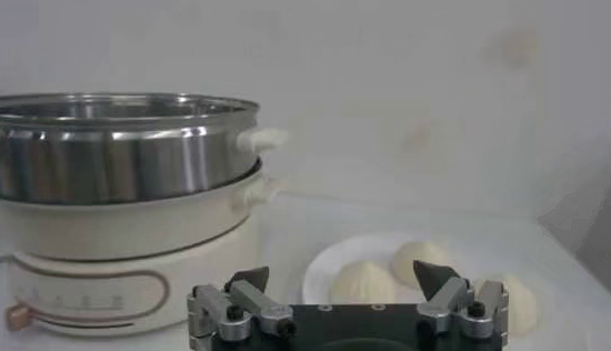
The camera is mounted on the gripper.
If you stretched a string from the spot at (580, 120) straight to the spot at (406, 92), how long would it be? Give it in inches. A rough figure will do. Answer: 12 inches
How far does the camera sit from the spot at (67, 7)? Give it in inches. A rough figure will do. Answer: 32 inches
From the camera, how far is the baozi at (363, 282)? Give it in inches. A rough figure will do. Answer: 16 inches
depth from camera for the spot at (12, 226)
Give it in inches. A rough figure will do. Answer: 13 inches
